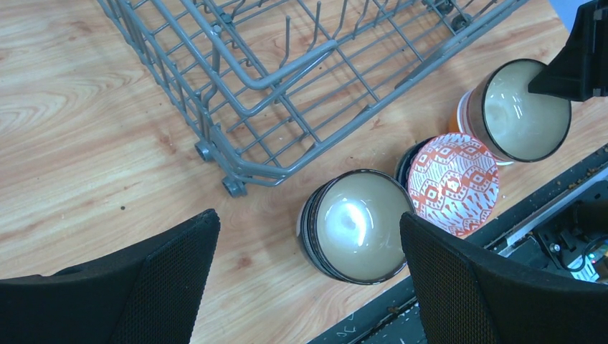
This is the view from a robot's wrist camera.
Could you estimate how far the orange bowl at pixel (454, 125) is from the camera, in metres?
Roughly 0.432 m.
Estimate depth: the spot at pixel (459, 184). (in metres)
Roughly 0.390 m.
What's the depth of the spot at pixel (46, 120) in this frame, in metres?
Roughly 0.343 m.
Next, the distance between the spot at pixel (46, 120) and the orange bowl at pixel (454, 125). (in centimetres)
Roughly 50.6 cm.
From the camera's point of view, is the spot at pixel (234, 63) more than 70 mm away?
Yes.
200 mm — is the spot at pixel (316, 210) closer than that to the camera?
No.
